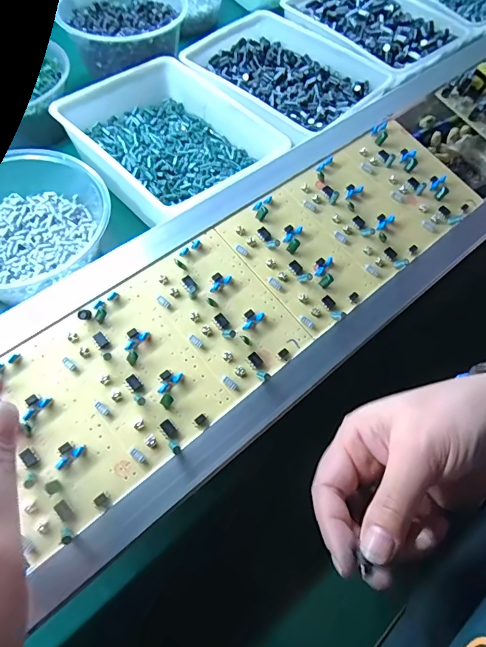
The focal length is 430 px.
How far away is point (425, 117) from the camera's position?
476 millimetres

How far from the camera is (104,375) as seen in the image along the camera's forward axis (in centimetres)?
25.8

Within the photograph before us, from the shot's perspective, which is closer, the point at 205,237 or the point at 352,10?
the point at 205,237

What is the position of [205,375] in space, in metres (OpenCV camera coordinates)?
(-0.024, 0.033, 0.267)

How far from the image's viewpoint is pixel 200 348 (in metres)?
0.273

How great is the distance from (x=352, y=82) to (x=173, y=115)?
207 mm

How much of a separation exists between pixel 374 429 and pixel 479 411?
0.180 feet

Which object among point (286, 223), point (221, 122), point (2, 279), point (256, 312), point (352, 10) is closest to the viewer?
point (256, 312)

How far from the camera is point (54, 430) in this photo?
243mm

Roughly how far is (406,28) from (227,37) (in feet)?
0.728

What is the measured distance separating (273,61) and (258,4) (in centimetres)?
20.3

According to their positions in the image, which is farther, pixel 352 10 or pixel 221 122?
pixel 352 10

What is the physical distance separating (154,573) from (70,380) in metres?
0.152

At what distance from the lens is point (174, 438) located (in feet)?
0.817

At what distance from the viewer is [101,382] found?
0.257 m

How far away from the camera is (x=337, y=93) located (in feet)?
1.590

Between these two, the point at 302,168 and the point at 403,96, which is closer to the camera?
the point at 302,168

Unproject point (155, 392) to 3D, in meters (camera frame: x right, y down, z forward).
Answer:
(-0.053, 0.042, 0.258)

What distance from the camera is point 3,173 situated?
1.296 ft

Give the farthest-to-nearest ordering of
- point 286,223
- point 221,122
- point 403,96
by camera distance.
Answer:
point 221,122, point 403,96, point 286,223

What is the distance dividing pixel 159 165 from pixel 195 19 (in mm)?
316

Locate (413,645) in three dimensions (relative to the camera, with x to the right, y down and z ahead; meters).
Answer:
(0.100, 0.189, 0.250)

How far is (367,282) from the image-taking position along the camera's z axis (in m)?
0.311
